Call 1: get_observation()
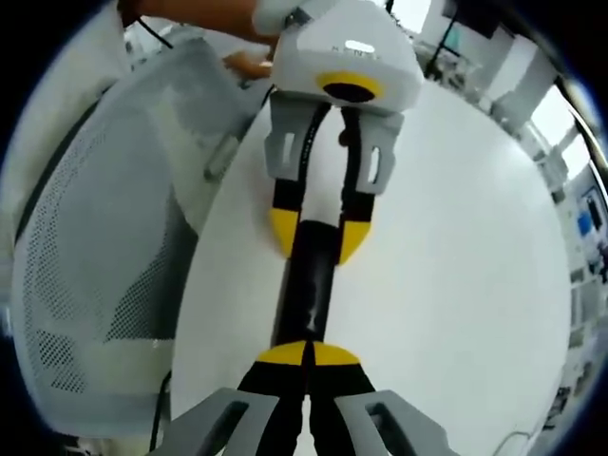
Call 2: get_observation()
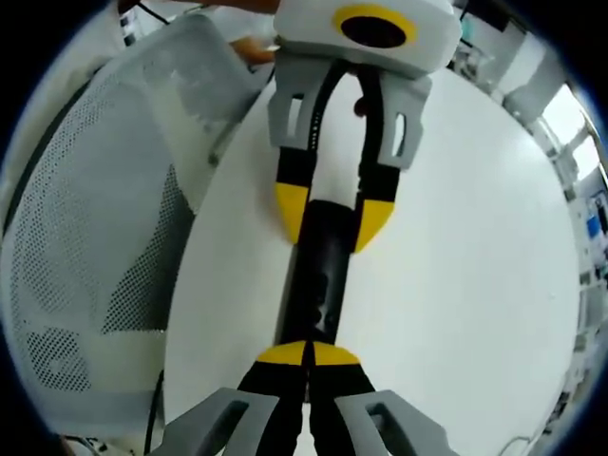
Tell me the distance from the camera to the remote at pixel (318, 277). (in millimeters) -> ~143 mm
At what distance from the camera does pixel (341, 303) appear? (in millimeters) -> ~146 mm
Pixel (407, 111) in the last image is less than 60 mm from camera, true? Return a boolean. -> false
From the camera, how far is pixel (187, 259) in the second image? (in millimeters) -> ~156 mm
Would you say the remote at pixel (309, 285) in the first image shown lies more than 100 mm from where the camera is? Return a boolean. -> true
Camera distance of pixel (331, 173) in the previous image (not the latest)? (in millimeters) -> ~225 mm
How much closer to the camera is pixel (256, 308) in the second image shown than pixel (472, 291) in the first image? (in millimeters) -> 42 mm
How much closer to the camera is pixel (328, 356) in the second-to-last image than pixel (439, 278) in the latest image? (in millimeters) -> 74 mm
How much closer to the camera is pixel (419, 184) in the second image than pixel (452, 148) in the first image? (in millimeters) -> 92 mm
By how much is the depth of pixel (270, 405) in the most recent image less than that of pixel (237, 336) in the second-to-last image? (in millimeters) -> 116 mm
